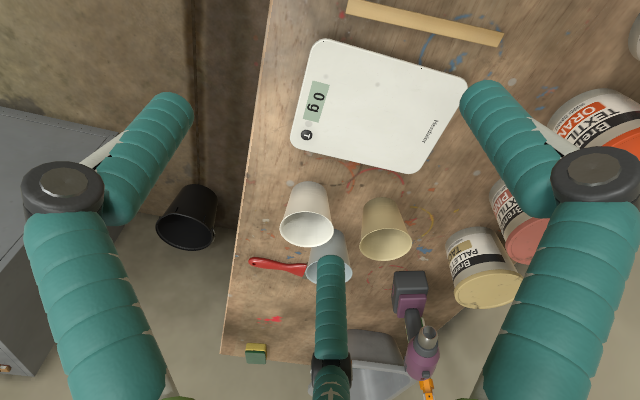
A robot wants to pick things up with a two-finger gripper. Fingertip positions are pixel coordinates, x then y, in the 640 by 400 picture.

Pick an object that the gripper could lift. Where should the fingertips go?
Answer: [[356, 221], [408, 216]]

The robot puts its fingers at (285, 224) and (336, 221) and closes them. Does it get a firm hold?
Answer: No

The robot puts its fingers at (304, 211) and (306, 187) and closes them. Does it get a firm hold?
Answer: Yes

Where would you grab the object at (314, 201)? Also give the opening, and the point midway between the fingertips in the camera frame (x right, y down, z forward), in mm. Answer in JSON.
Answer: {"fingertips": [[280, 206], [333, 201]], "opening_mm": 89, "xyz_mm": [-22, 6, 550]}

